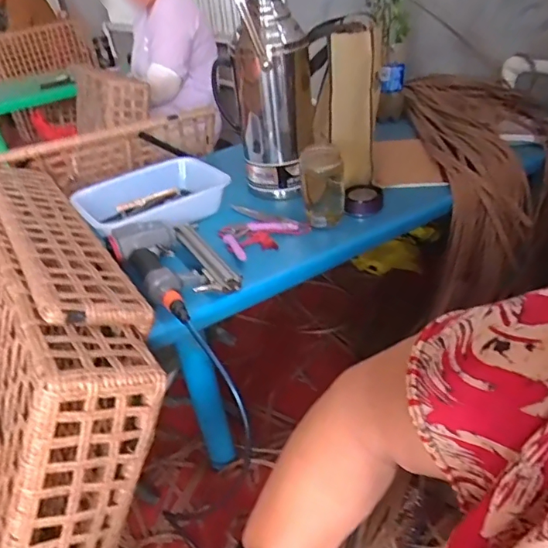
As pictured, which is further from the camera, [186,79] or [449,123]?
[186,79]

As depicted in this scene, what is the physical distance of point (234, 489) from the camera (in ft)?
3.517

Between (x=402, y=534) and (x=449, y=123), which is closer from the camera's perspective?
(x=402, y=534)

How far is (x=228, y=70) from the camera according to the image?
1.021m

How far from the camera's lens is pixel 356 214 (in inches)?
38.45

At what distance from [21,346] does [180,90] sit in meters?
1.688

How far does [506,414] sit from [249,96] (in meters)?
0.962

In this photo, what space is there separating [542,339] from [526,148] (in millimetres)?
1186

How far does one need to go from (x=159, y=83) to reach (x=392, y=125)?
0.938m

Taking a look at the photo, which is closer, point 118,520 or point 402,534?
point 118,520

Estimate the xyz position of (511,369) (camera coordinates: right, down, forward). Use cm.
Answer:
(10.7, 4.3, 22.2)

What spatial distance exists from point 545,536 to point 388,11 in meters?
1.597

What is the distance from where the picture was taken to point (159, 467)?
1.090 m

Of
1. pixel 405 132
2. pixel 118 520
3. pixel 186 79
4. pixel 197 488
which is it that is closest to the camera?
pixel 118 520

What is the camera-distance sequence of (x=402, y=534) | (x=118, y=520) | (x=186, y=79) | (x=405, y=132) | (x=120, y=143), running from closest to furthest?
(x=118, y=520), (x=402, y=534), (x=120, y=143), (x=405, y=132), (x=186, y=79)

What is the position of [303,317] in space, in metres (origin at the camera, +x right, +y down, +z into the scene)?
(0.096, 0.142, 1.574)

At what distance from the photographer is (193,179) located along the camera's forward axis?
3.703ft

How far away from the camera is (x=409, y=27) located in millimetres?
1673

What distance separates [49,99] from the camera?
2.568 m

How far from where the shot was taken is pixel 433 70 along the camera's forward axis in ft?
6.577

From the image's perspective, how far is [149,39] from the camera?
1896 mm

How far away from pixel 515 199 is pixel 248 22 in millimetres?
650

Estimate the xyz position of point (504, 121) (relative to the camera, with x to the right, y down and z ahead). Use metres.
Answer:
(0.623, -0.414, 1.348)
